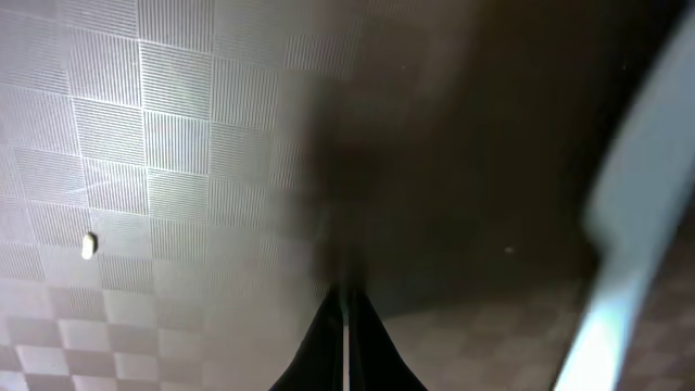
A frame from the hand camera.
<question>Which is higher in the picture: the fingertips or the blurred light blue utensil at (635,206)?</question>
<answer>The blurred light blue utensil at (635,206) is higher in the picture.</answer>
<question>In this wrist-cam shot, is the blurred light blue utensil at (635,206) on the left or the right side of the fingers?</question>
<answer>For the blurred light blue utensil at (635,206), it's right.</answer>
